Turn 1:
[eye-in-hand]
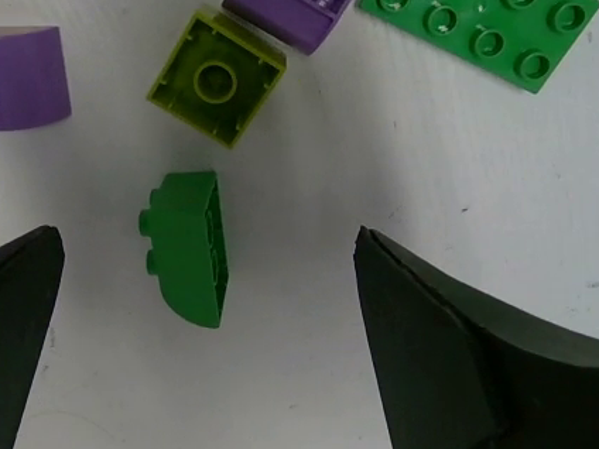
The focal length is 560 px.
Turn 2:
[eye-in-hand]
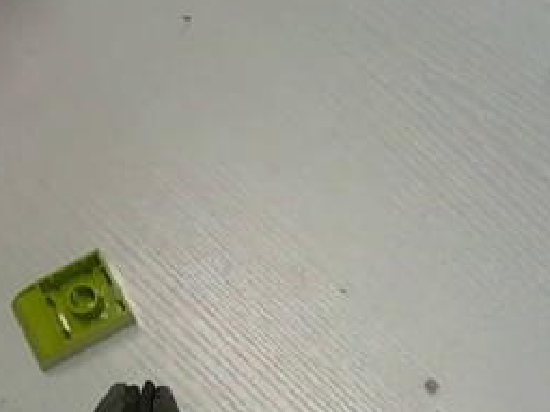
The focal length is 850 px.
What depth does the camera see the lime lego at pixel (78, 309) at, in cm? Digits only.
37.1

